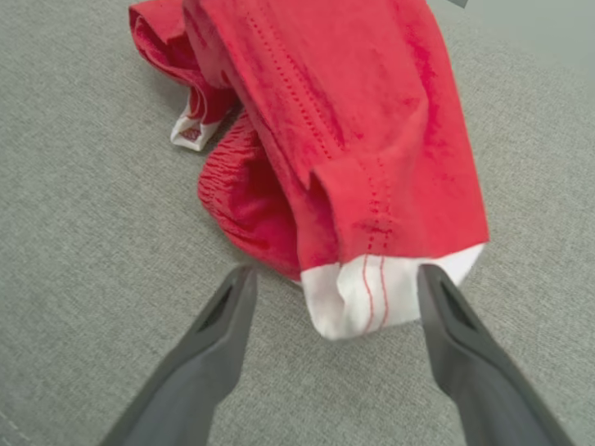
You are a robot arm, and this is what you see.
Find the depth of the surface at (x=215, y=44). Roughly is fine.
156 mm.

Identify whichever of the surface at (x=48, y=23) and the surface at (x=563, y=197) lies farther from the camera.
The surface at (x=48, y=23).

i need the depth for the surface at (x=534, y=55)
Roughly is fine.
344 mm.

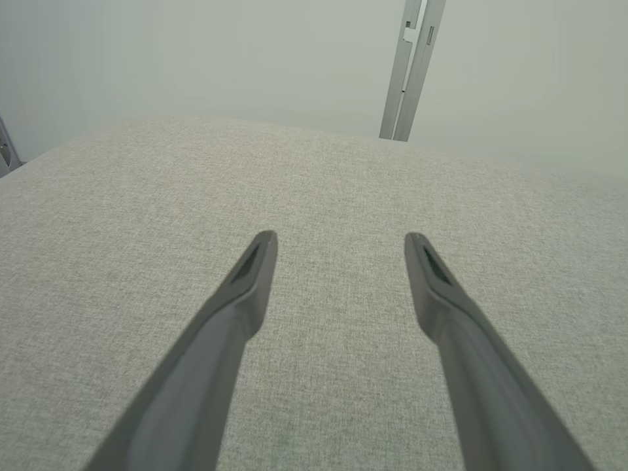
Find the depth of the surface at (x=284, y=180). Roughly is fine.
321 mm.

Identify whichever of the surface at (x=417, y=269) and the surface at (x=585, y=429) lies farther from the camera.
The surface at (x=585, y=429).

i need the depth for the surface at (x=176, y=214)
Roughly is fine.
271 mm.

